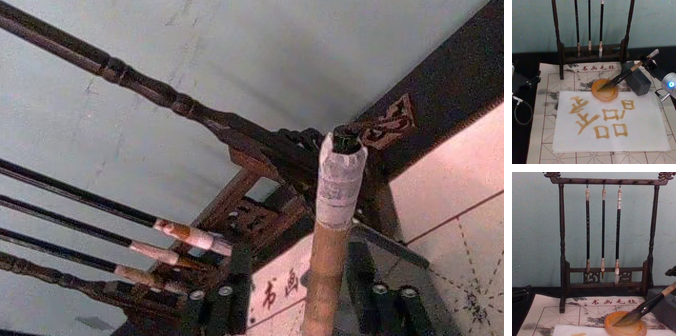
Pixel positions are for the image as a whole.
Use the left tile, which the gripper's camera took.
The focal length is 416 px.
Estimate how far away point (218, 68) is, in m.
0.360
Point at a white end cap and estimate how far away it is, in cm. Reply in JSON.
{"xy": [341, 177], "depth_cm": 14.4}
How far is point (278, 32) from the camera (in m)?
0.332
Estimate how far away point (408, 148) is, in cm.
30.6
